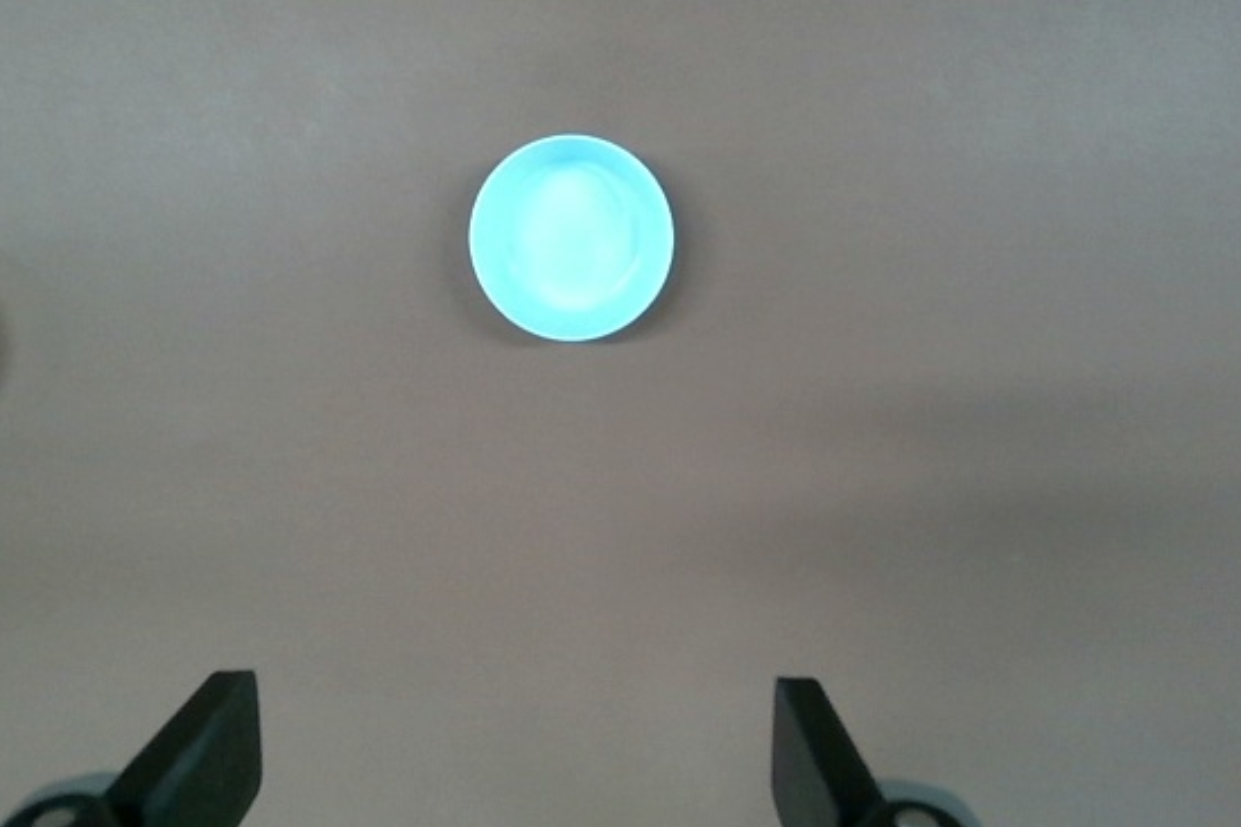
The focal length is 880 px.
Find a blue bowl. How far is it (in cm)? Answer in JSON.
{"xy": [573, 238], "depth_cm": 55.2}
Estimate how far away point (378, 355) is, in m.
0.575
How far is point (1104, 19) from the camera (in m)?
0.524
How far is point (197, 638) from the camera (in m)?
0.615
